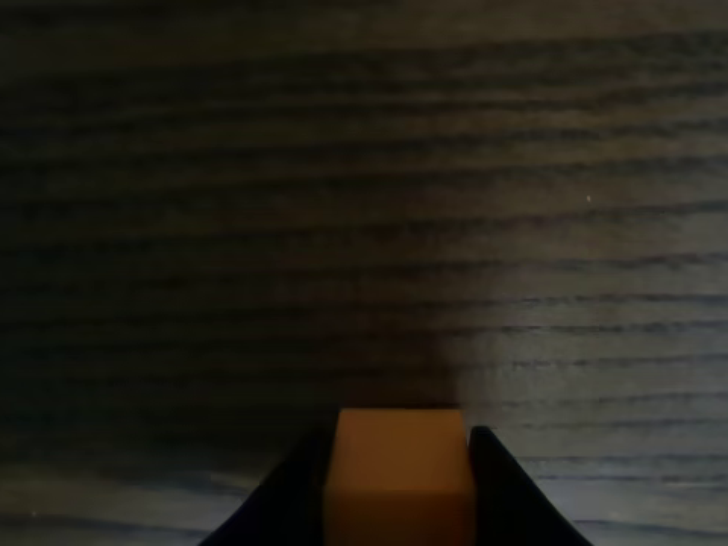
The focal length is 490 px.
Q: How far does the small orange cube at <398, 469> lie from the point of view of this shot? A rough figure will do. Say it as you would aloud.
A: Eight centimetres
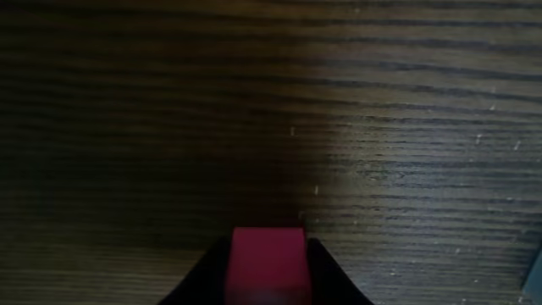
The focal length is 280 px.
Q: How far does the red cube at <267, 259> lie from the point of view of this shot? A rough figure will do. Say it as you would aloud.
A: Nine centimetres
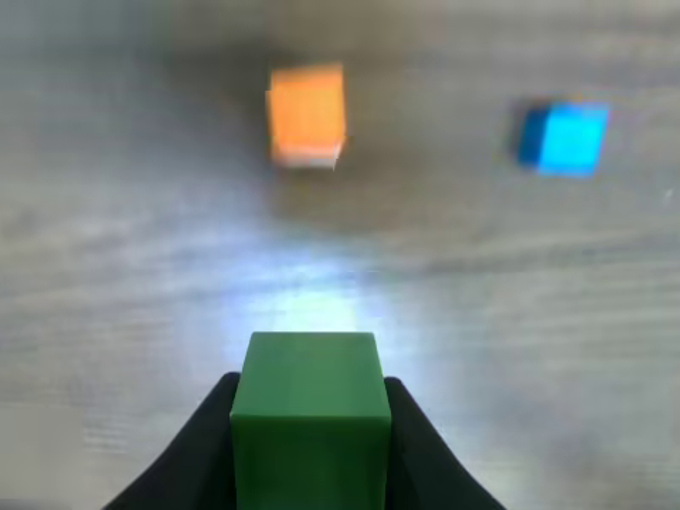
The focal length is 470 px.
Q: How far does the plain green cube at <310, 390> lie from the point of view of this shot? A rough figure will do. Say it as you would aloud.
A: Eight centimetres
